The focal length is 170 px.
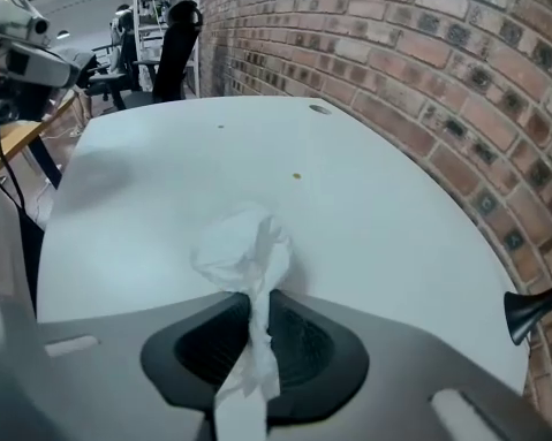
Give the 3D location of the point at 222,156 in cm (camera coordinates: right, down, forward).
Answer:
(-6.4, -7.8, 19.6)

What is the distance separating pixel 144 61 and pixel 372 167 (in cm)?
178.8

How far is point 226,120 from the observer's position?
254 millimetres

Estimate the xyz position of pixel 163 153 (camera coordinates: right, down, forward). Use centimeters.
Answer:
(-13.7, -8.0, 17.7)

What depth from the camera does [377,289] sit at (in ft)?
0.45

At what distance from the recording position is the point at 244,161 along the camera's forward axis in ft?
0.65

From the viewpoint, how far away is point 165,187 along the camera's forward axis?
5.91 inches

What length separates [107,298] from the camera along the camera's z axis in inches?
3.33

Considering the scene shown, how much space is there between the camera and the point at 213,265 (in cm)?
11.1

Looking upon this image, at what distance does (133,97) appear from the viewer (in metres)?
0.87

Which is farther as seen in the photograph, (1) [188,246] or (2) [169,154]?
(2) [169,154]

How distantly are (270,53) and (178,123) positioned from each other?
66.0cm

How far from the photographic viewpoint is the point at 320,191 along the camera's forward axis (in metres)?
0.19

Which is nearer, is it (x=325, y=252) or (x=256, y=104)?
(x=325, y=252)

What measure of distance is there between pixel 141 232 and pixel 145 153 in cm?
11.8

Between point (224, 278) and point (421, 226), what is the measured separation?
24.9cm

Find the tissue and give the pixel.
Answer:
[240,248]

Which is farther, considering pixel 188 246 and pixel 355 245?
pixel 355 245
